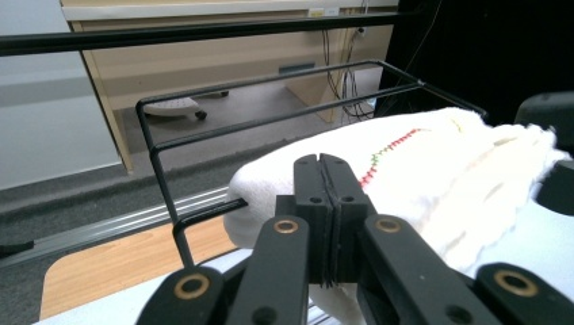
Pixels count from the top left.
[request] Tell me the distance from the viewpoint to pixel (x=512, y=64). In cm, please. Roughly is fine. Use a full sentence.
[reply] In this image, the depth of pixel (x=512, y=64) is roughly 121 cm.
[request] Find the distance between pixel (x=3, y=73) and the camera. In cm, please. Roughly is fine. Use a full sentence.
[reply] The depth of pixel (x=3, y=73) is 95 cm.
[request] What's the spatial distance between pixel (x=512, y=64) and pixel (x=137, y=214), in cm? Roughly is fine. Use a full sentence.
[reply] The 3D distance between pixel (x=512, y=64) and pixel (x=137, y=214) comes to 168 cm.
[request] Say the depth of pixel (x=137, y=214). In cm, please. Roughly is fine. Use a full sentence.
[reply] Along the camera's viewing axis, pixel (x=137, y=214) is 121 cm out.
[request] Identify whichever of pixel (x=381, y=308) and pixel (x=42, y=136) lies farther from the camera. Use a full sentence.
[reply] As for pixel (x=381, y=308) and pixel (x=42, y=136), the farther away is pixel (x=42, y=136).
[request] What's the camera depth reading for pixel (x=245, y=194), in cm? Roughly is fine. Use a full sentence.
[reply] The camera sees pixel (x=245, y=194) at a depth of 10 cm.
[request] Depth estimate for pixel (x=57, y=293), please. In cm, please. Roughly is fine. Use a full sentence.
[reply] Pixel (x=57, y=293) is at a depth of 36 cm.
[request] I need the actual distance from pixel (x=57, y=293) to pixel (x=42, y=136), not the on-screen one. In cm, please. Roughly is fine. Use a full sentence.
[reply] Measured point to point, pixel (x=57, y=293) and pixel (x=42, y=136) are 103 cm apart.
